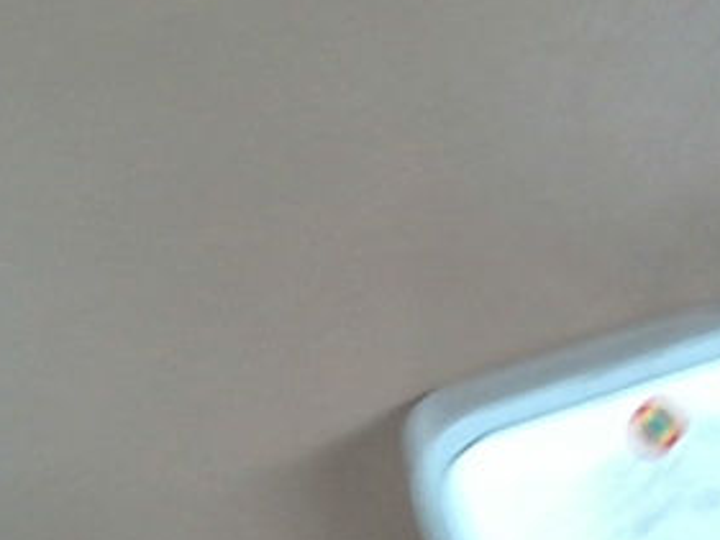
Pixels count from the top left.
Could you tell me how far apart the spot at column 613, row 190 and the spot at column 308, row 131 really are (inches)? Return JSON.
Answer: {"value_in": 4.9}
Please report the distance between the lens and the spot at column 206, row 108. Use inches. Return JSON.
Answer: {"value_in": 15.9}
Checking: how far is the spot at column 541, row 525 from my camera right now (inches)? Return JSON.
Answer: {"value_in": 11.3}
